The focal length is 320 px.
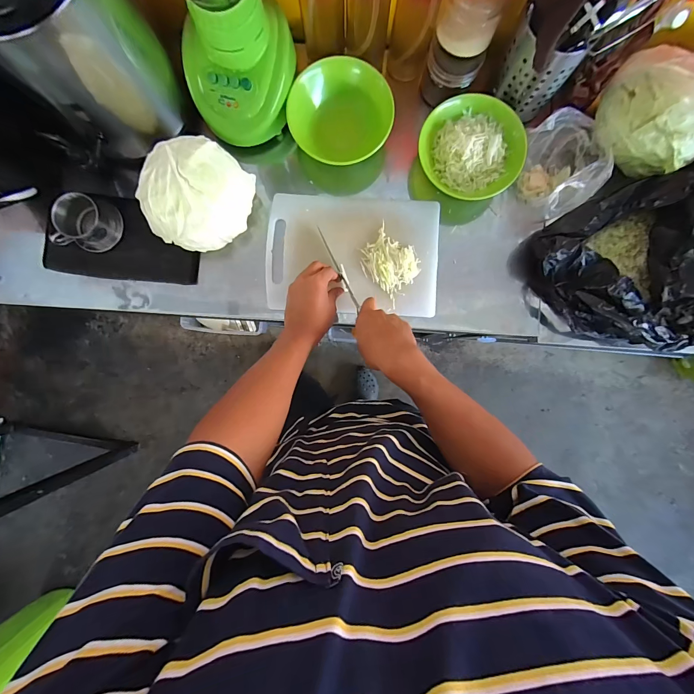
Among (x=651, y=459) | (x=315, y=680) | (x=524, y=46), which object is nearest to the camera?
(x=315, y=680)

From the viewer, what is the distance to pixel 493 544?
257 mm

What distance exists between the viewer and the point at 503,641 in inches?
7.11

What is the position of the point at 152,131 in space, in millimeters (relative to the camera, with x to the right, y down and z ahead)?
(-327, -362, 541)

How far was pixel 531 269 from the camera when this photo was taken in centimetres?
57.5

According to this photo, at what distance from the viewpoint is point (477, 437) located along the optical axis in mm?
385

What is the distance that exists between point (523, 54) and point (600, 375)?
1.28m

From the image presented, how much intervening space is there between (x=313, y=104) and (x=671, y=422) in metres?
1.73

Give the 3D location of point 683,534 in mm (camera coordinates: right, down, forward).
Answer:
(1406, 782, 1347)

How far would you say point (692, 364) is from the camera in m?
1.21

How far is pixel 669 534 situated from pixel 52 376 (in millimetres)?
2735

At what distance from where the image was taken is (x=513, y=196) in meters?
0.58

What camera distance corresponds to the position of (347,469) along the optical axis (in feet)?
1.08

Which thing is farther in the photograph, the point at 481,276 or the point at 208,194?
the point at 481,276

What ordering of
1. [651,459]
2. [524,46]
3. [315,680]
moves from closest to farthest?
1. [315,680]
2. [524,46]
3. [651,459]

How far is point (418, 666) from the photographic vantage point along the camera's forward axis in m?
0.17

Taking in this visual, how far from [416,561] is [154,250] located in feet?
2.00

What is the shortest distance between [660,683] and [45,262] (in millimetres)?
877

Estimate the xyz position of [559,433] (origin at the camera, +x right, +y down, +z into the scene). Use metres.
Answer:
(0.877, 0.358, 1.331)

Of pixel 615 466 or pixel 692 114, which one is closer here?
pixel 692 114

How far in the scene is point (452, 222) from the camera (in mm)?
583

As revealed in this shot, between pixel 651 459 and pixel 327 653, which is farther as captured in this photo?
pixel 651 459

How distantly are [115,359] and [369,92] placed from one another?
1.36 metres
